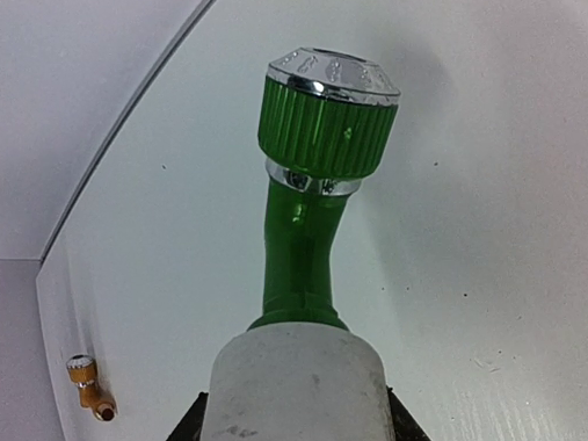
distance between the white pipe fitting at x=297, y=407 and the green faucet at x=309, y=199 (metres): 0.060
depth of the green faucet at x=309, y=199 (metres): 0.113
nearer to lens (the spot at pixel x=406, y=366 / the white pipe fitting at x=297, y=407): white pipe fitting at x=297, y=407
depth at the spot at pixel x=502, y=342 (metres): 0.148
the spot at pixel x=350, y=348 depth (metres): 0.084
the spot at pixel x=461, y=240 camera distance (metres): 0.164
